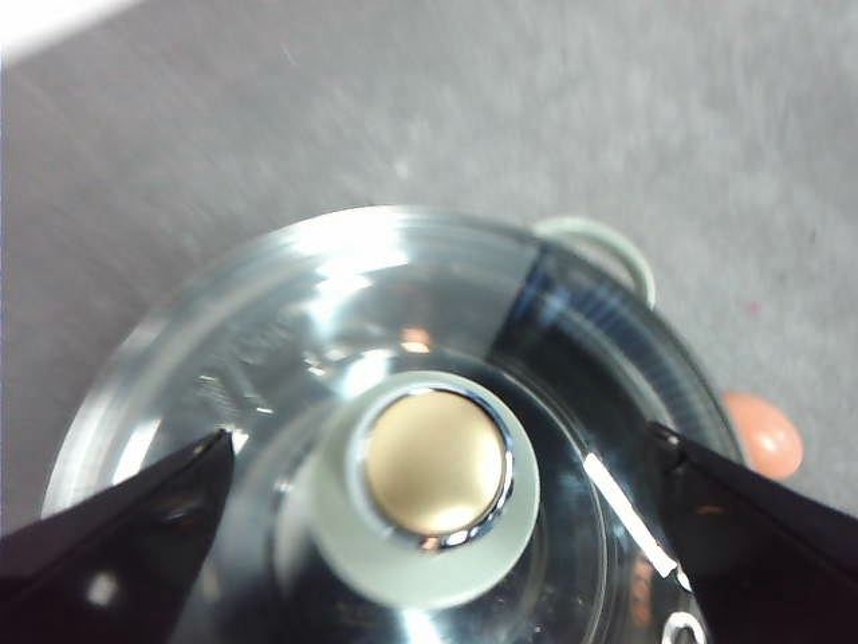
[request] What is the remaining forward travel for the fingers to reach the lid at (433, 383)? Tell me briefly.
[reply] I'd say 0.049 meters.
